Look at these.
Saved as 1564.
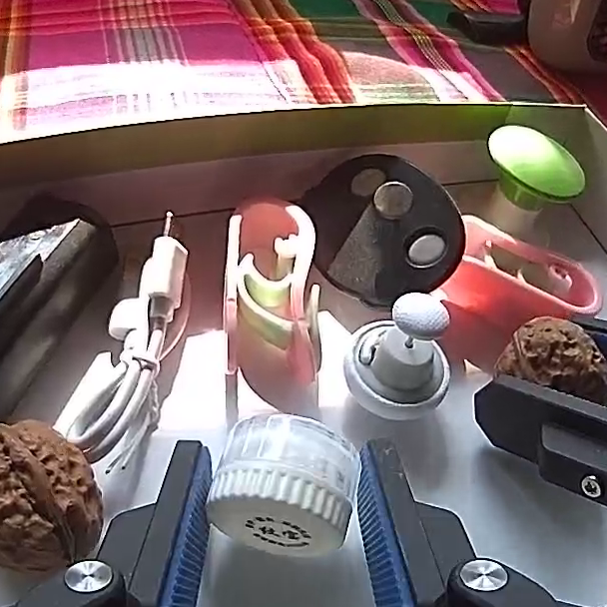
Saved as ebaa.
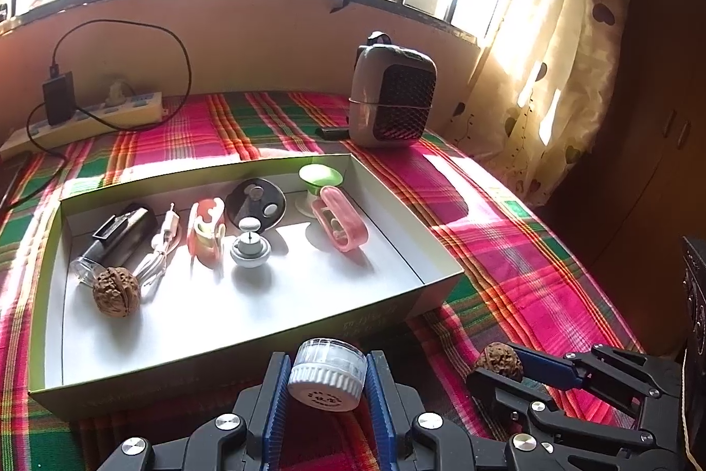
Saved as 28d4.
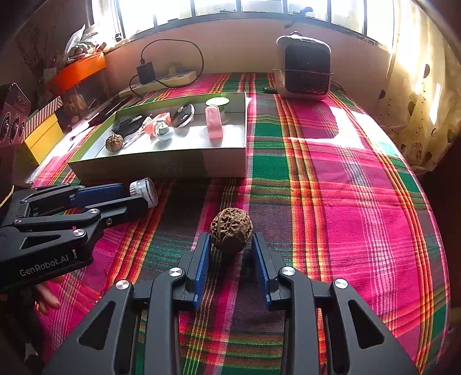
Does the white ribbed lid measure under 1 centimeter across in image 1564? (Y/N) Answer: N
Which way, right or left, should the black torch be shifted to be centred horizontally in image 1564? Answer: right
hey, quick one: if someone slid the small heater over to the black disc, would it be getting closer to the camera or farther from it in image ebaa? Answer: closer
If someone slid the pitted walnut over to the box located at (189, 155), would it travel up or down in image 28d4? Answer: up
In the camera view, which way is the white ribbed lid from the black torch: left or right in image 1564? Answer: right
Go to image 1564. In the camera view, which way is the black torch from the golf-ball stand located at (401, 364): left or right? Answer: left
